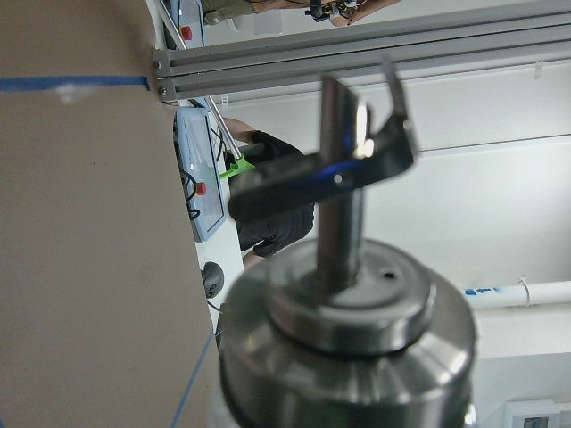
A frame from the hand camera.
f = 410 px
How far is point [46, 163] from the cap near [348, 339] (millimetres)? about 293mm
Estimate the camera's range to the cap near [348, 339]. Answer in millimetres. about 123mm
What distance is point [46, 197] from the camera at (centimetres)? about 31.7cm
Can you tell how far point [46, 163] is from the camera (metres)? about 0.319m
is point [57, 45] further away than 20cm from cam yes
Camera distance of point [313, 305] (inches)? about 5.2in
